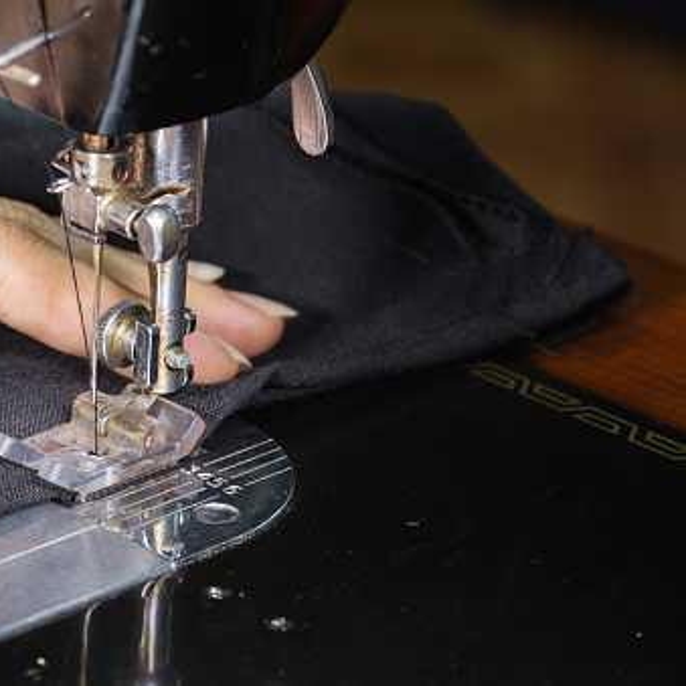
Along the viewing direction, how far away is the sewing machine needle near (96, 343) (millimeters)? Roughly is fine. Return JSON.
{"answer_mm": 354}
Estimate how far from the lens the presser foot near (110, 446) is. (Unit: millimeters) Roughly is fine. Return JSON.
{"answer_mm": 363}
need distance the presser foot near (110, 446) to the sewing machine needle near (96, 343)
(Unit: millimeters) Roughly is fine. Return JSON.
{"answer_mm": 19}
